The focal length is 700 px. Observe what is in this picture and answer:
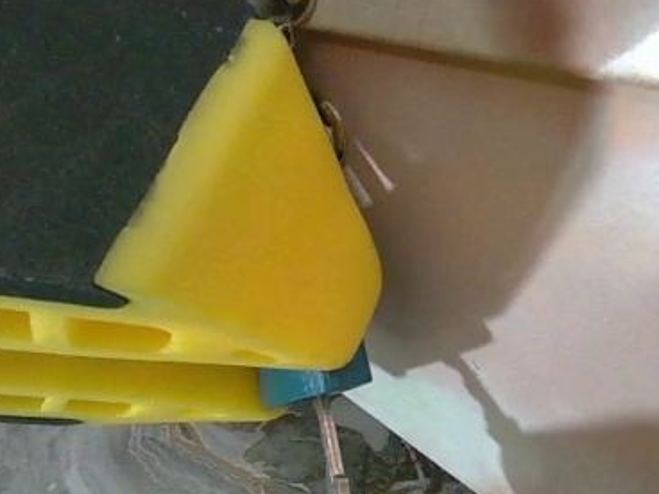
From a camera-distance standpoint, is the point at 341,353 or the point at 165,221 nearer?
the point at 165,221

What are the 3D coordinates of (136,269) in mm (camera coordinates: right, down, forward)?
(-16, 2, 60)

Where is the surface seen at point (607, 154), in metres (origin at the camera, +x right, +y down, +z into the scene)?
(0.029, -0.009, 0.071)

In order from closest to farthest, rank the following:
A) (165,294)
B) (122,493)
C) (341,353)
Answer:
(165,294), (341,353), (122,493)

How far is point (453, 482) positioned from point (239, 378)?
95mm

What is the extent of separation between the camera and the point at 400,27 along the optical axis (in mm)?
84

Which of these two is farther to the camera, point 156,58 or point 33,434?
point 33,434

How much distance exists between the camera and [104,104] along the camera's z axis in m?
0.064

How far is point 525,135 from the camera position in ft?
0.250

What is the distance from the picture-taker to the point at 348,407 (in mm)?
198

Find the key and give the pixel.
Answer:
(335, 464)

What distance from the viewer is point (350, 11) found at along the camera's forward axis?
0.294 feet

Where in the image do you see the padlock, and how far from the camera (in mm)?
(323, 380), 89 mm

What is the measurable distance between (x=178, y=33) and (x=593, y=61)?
4.1 centimetres

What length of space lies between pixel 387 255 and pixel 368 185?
0.036ft

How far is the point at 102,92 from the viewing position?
6.4cm

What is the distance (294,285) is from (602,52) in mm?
39

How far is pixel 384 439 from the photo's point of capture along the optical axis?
189 mm

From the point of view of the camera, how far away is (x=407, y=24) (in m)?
0.083
